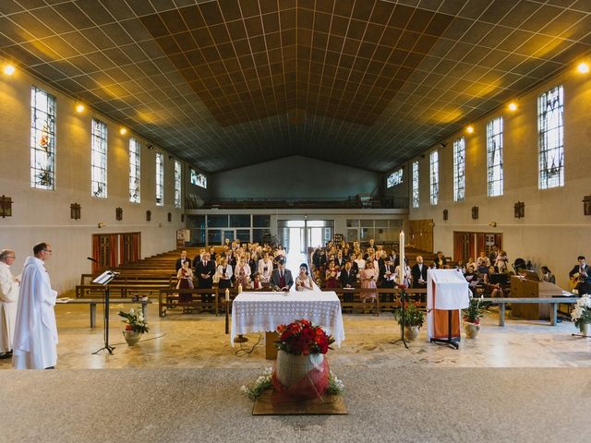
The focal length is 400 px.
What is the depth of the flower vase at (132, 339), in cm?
620.3
